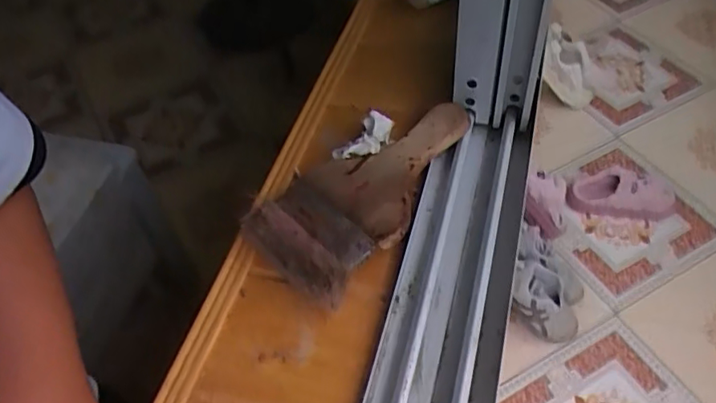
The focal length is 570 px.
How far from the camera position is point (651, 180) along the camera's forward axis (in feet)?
4.869

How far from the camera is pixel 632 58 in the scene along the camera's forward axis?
1752 mm

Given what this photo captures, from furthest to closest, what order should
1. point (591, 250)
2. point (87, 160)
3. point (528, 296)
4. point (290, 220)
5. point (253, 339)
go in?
point (591, 250), point (528, 296), point (87, 160), point (290, 220), point (253, 339)

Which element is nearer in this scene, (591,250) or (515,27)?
(515,27)

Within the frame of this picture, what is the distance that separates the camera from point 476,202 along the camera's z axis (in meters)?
0.425

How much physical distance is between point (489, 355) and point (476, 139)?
0.187 meters

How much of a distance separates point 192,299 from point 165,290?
0.244 feet

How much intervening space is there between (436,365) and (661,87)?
1685 mm

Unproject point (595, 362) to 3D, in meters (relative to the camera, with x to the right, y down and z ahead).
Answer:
(0.520, 0.353, 1.244)

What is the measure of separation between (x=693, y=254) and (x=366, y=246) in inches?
50.60

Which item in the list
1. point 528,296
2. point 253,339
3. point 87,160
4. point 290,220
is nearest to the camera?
point 253,339

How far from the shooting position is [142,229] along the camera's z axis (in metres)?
1.268

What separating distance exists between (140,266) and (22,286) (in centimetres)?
107.5

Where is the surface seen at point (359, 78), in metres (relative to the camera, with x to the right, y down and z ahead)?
(0.001, -0.142, 0.653)

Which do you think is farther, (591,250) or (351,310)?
(591,250)

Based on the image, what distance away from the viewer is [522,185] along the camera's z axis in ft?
1.374

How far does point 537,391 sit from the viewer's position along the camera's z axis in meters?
1.201

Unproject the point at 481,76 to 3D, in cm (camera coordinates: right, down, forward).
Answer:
(9.6, -9.8, 44.4)

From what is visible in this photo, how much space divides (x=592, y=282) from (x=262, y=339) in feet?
3.835

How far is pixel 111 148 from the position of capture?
1.085 metres

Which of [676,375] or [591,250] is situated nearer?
[676,375]

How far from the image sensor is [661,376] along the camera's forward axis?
121.5cm

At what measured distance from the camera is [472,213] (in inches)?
16.46
